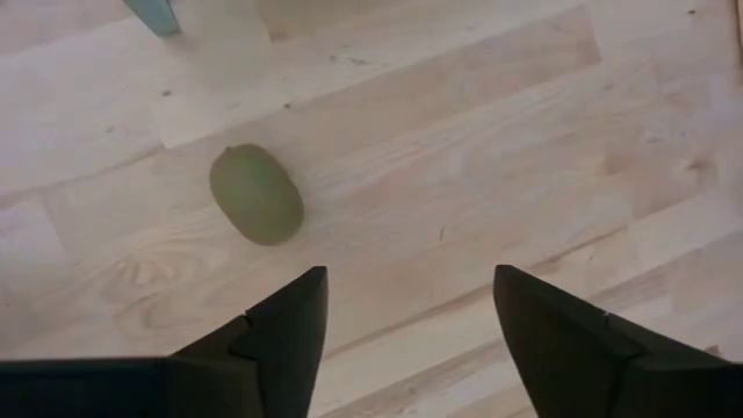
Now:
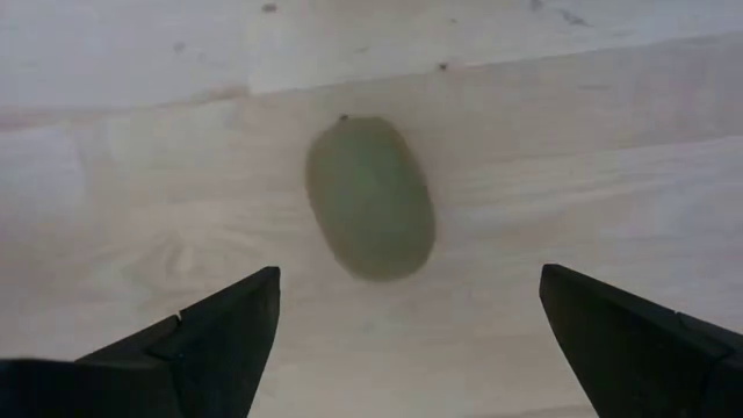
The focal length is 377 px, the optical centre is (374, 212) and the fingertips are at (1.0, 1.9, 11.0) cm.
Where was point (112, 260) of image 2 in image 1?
[88, 287]
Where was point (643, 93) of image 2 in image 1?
[415, 94]
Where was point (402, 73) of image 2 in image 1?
[262, 115]
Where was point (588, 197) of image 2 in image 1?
[400, 164]
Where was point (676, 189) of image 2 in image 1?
[456, 146]
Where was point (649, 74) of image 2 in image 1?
[415, 82]
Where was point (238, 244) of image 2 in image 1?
[180, 252]
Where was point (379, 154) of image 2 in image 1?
[254, 165]
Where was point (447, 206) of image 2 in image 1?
[311, 192]
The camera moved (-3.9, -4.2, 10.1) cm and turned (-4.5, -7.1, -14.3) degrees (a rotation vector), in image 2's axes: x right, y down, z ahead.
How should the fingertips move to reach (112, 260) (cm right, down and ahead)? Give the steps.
Same point in image 1: (88, 287)
Lens distortion: small
Without the rotation = (88, 287) rotated by (4.5, 7.1, 14.3) degrees = (151, 191)
Shift in y = 191 - 260 = -69 px
Pixels from centre = 191 - 212 = -21 px
Depth = (focal length · move down - pixels from centre · move ahead) / shift = (377 · (-4.2) - (-21) · 10.1) / (-69) = (-1583.4 - (-212.1)) / (-69) = -1371.3 / (-69) = 19.9 cm
Right of the camera ≈ -14.0 cm
Down from the camera ≈ 2.6 cm
From the fingertips = (right, down, depth) - fingertips = (-14.0, 2.6, 19.9) - (1.0, 1.9, 11.0) = (-15.0, 0.7, 8.9) cm
If I closed now, would that point be between the fingertips? no
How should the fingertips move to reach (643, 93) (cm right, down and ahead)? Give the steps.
Same point in image 1: (415, 94)
Lens distortion: small
Without the rotation = (415, 94) rotated by (4.5, 7.1, 14.3) degrees = (498, 78)
Shift in x = 498 - 643 = -145 px
Pixels from centre = 498 - 374 = 124 px
Depth = (focal length · move right - pixels from centre · move ahead) / shift = (377 · (-3.9) - 124 · 10.1) / (-145) = (-1470.3 - 1252.4) / (-145) = -2722.7 / (-145) = 18.8 cm
Right of the camera ≈ 13.6 cm
Down from the camera ≈ -6.0 cm
From the fingertips = (right, down, depth) - fingertips = (13.6, -6.0, 18.8) - (1.0, 1.9, 11.0) = (12.6, -7.9, 7.8) cm
If I closed now, would that point be between the fingertips? no
